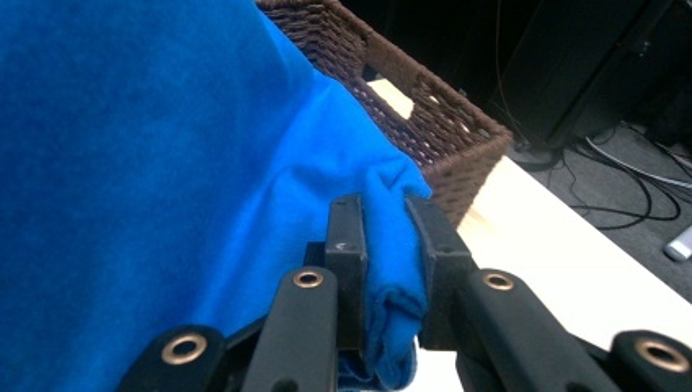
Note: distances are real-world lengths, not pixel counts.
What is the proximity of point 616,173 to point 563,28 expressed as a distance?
77.1cm

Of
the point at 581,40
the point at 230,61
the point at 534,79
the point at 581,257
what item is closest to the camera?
the point at 230,61

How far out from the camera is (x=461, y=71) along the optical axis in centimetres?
144.3

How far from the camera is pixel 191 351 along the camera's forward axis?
54 millimetres

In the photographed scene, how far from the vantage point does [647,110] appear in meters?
1.795

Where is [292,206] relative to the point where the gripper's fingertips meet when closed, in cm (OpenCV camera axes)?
(-2.4, -0.3, -0.8)

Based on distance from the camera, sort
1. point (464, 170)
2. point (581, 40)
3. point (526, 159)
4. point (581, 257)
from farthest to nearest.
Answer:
point (526, 159)
point (581, 40)
point (581, 257)
point (464, 170)

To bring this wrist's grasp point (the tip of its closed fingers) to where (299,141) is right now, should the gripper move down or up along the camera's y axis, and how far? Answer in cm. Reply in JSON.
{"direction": "up", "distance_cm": 2.6}

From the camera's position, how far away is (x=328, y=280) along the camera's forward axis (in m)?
0.066

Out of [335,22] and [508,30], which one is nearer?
[335,22]

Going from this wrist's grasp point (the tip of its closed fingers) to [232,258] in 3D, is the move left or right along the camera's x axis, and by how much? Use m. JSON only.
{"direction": "left", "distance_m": 0.044}

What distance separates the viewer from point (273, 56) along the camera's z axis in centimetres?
12.3

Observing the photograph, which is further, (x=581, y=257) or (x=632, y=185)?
(x=632, y=185)

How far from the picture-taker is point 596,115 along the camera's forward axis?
151.2cm

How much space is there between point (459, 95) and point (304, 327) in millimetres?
260

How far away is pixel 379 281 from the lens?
0.236 feet

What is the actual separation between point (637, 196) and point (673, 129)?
50.9 centimetres

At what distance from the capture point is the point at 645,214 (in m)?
1.467

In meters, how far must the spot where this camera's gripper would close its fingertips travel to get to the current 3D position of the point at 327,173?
0.021

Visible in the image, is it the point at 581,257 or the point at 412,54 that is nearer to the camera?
the point at 581,257

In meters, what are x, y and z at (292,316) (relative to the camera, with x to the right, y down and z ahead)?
(-0.008, 0.019, 0.057)

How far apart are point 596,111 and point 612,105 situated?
138mm

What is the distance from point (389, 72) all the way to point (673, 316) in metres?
0.335

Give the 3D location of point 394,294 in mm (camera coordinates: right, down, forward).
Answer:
(10, 20, 71)

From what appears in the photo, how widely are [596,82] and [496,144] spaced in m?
1.367

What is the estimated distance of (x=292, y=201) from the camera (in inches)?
4.18

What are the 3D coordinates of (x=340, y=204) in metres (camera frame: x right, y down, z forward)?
(-0.001, 0.002, 0.096)
